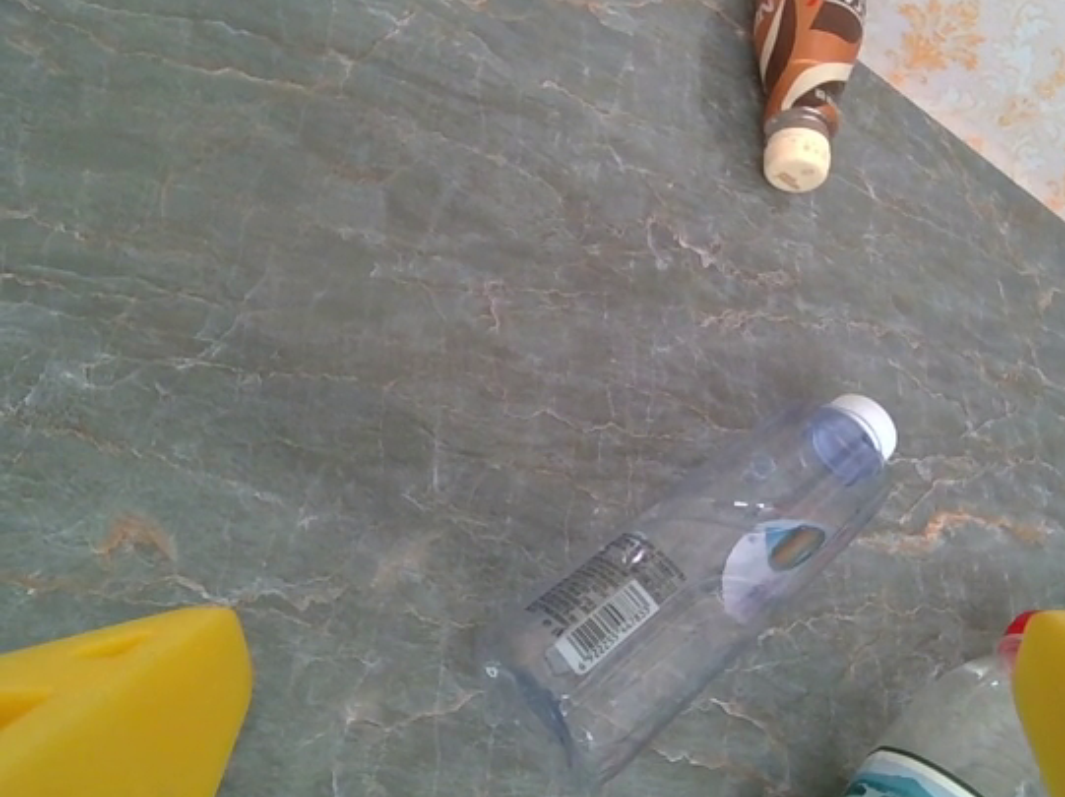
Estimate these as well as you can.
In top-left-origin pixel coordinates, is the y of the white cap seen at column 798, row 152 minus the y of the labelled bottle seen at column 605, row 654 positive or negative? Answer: Negative.
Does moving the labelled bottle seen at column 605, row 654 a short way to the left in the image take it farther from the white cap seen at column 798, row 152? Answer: Yes.
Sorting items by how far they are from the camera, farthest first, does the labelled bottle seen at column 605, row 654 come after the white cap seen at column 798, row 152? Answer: Yes.
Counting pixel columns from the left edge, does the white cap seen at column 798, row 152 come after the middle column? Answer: Yes.
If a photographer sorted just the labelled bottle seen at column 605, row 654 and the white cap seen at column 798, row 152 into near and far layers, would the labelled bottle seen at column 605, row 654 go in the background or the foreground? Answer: The foreground.
